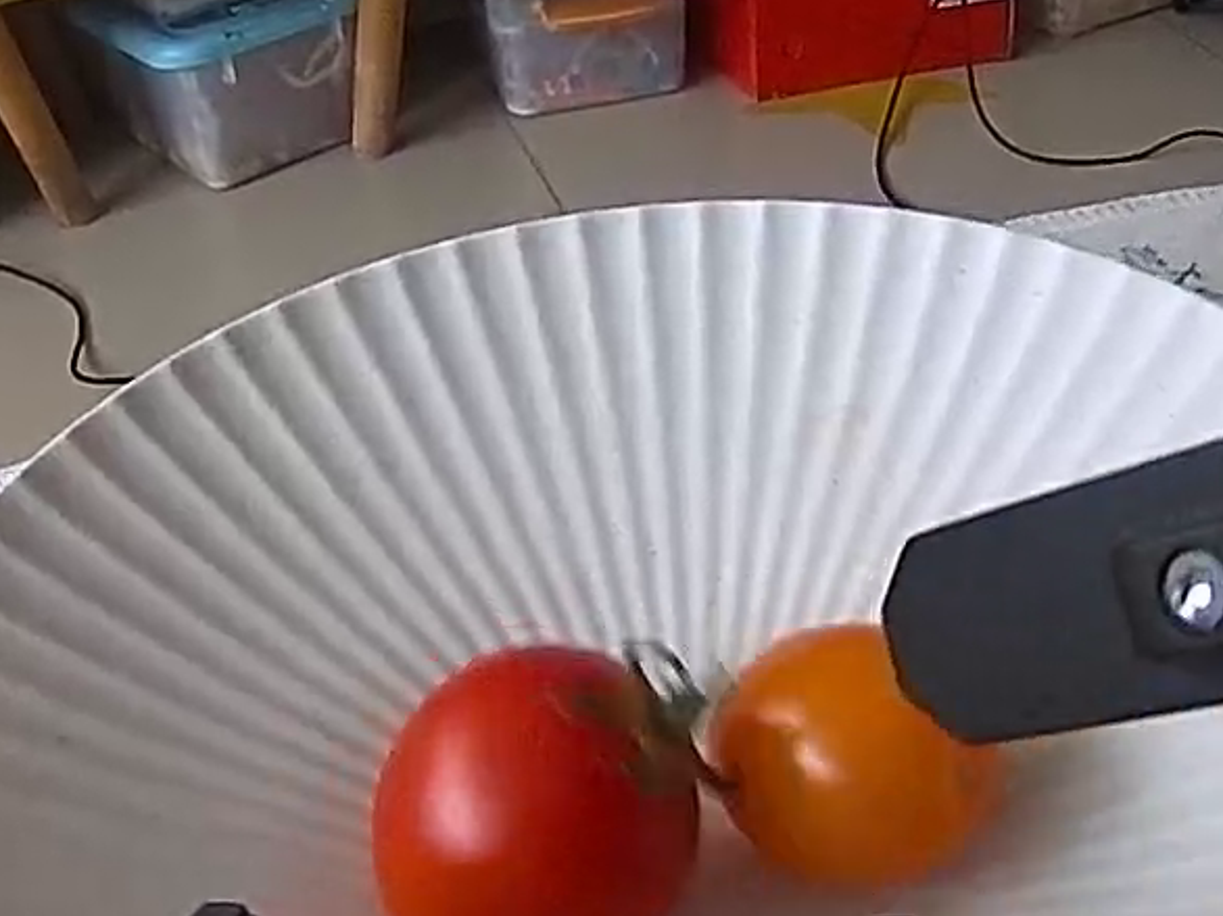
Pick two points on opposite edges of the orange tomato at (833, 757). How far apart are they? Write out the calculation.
Real size: about 3.3 cm
Endpoints: (748, 666), (939, 871)
Apparent size = sqrt((939 - 748)^2 + (871 - 666)^2) = 280 px
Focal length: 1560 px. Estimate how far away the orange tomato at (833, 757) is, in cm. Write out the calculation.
Distance = focal length * real size / apparent size = 1560 * 3.3 / 280 = 18.4 cm
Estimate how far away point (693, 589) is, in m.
0.222
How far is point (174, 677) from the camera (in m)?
0.202
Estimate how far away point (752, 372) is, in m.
0.231
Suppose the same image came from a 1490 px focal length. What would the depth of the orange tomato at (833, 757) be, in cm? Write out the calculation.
Distance = focal length * real size / apparent size = 1490 * 3.3 / 280 = 17.6 cm
